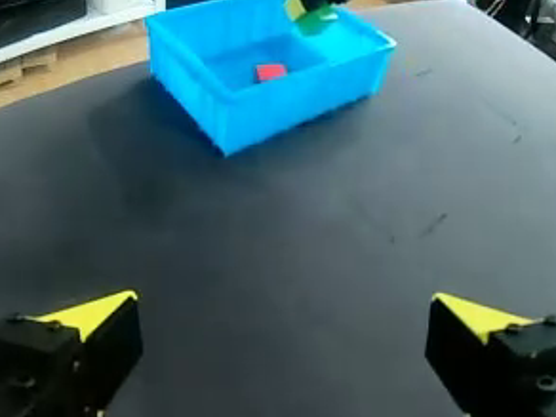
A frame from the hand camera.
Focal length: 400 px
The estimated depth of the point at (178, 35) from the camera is 15.7 in.
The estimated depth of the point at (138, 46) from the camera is 66.4 in.
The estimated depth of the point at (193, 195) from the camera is 12.9 in.
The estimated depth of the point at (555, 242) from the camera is 13.6 in.
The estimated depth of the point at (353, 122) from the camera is 16.4 in.
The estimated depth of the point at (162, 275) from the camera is 11.0 in.
